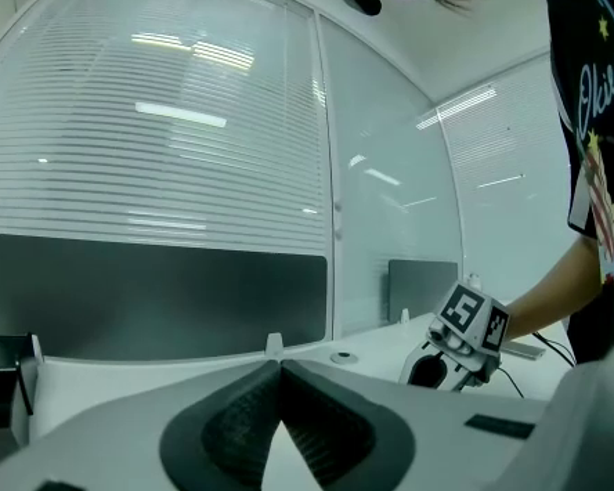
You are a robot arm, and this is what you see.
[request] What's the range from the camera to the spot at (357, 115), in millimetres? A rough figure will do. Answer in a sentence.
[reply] It's 794mm away.
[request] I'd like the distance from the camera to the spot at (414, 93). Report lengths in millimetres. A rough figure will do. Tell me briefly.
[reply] Around 1230mm.
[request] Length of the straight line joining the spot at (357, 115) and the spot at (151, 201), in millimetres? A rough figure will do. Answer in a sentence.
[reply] It comes to 823mm.
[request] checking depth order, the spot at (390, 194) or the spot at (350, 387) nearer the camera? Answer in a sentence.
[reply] The spot at (350, 387) is in front.
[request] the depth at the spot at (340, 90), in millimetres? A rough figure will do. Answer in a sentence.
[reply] Its depth is about 761mm.
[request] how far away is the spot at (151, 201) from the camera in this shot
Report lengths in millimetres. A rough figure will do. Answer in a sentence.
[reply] The depth is 378mm.
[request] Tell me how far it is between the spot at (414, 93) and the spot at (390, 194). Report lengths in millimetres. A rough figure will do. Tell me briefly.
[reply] Close to 1025mm.
